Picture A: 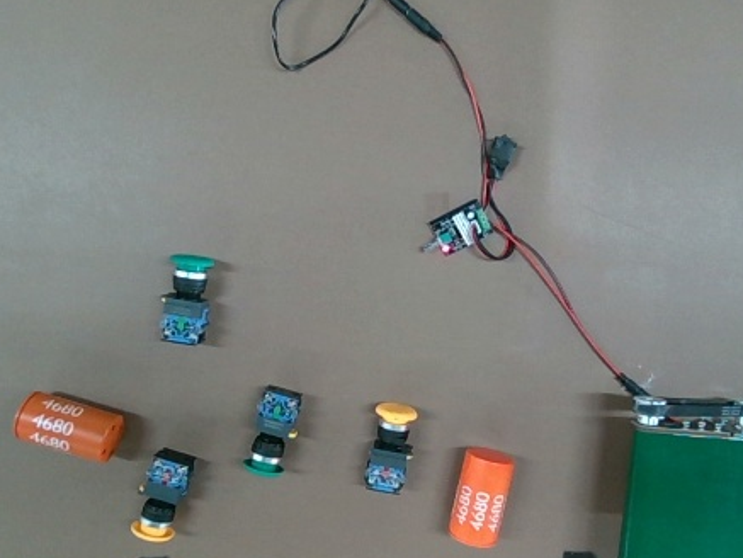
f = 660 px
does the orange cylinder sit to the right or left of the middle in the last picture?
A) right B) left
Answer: B)
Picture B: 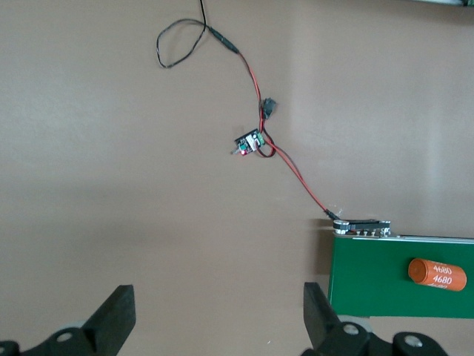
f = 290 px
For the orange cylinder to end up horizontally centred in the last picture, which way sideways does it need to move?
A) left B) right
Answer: A)
